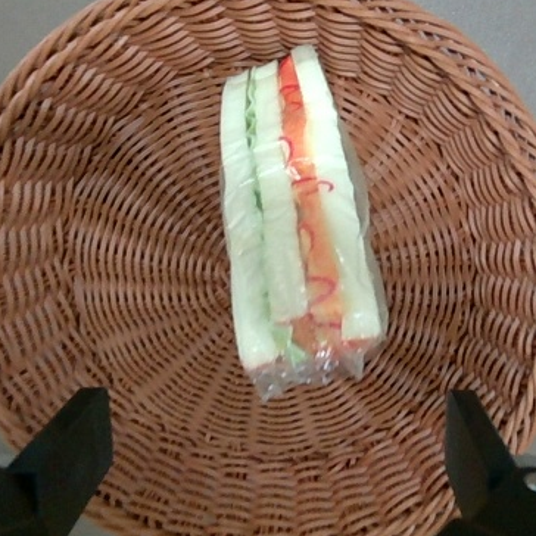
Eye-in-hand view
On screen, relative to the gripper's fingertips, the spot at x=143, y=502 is lower.
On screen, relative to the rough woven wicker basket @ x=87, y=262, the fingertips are lower.
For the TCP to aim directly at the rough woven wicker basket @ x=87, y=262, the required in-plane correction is 114mm left and 3mm up.
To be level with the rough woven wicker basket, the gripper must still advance 144mm.
